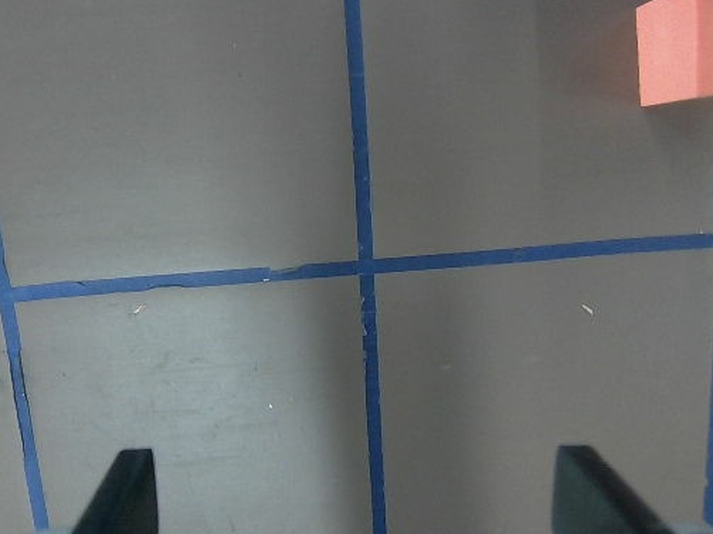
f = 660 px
**Quick one: lateral offset from the jaws to the orange cube @ x=693, y=29?**
19.4 cm to the right

**In the wrist camera's image, what's the vertical gap between the orange cube @ x=693, y=29 and the gripper's pointing direction?**
14.2 cm up

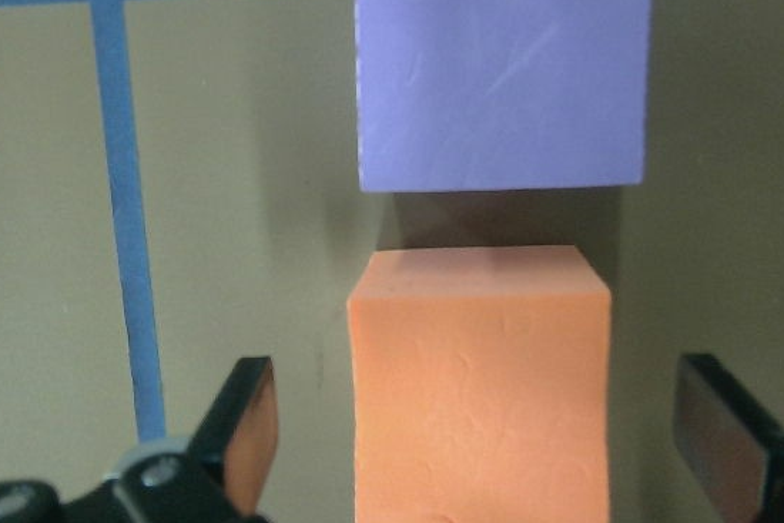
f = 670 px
**Quick one: lateral offset from the jaws to the purple cube @ x=502, y=10?**
0.4 cm to the right

**In the wrist camera's image, what's the vertical gap between the purple cube @ x=502, y=10 and the gripper's pointing direction?**
8.2 cm up

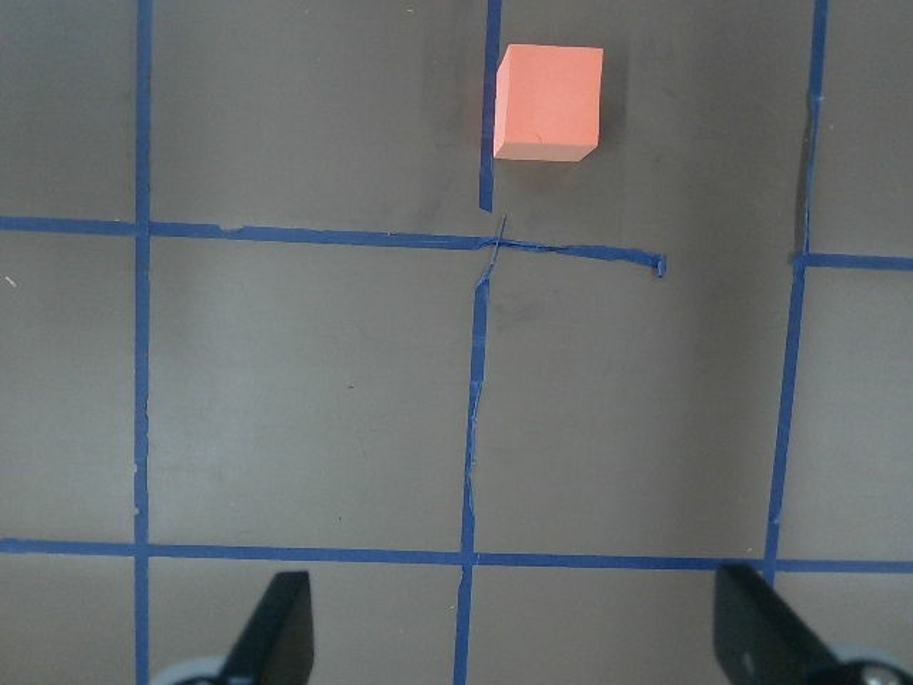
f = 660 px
**Quick one: lateral offset from the jaws to the orange cube @ x=547, y=100?**
4.1 cm to the right

**In the wrist camera's image, what's the vertical gap between the orange cube @ x=547, y=100 and the gripper's pointing direction?**
18.4 cm up

